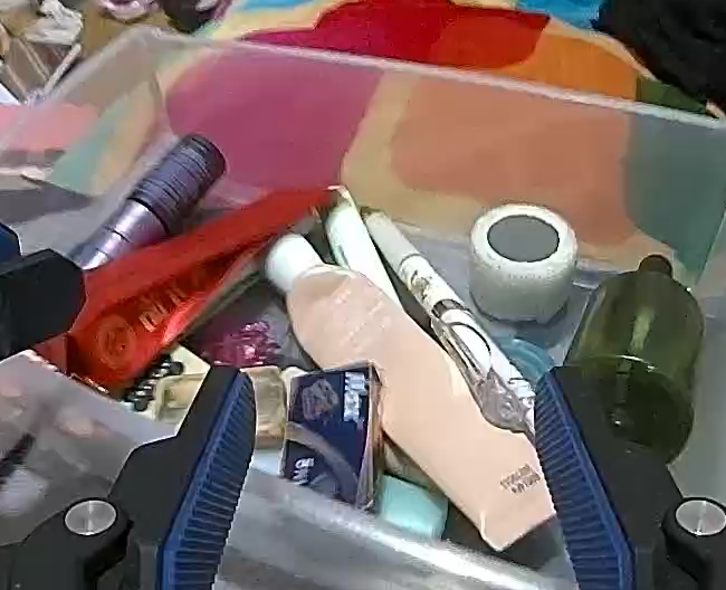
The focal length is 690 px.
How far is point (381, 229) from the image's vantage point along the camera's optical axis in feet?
0.855

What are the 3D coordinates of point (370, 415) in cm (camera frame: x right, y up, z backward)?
(0.2, -3.3, -19.0)

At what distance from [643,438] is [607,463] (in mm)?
90

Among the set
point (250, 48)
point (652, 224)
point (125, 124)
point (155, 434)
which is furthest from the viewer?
point (125, 124)

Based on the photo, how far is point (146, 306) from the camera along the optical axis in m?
0.216

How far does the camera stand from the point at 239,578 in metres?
0.191

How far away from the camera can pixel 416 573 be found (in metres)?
0.140

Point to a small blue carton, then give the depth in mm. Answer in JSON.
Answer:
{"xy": [336, 425], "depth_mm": 190}

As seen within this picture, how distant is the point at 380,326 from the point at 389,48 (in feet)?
0.851

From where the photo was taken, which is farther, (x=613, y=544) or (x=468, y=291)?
(x=468, y=291)

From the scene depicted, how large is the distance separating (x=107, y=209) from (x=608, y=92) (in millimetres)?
298

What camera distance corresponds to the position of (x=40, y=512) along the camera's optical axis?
8.18 inches

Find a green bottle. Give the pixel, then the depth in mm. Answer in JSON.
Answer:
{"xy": [638, 358], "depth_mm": 166}

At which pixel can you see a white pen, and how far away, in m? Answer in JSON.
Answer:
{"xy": [437, 289], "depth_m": 0.223}

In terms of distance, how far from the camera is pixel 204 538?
0.088 meters

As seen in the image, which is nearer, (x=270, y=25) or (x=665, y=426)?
(x=665, y=426)

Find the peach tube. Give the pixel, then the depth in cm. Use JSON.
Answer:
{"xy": [403, 369], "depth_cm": 20.5}

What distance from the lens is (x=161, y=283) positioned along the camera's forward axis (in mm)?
220

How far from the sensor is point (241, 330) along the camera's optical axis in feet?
0.800

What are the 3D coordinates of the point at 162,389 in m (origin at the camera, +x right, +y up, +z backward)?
(-0.063, -0.030, -0.210)

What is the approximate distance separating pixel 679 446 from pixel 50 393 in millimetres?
160
